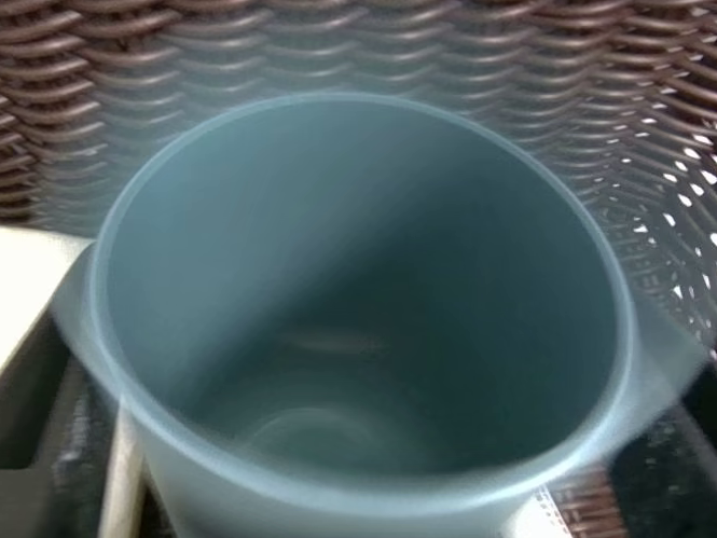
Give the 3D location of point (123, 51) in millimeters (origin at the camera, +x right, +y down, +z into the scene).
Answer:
(-57, -53, 164)

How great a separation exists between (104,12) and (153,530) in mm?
135

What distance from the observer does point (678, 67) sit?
0.675ft

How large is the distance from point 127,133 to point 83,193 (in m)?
0.027

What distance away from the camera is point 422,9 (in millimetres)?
171

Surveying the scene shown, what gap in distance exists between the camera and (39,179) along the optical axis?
0.191 metres

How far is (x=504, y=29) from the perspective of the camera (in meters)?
0.182

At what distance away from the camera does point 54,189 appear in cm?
19.5

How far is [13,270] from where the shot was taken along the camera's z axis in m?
0.170

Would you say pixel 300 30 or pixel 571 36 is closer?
pixel 300 30

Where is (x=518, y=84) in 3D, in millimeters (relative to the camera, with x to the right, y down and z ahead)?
(44, -51, 199)

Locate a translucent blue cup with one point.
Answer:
(358, 318)

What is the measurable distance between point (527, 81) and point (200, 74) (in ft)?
0.293

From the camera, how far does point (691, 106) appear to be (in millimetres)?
219

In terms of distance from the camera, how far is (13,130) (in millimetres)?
174
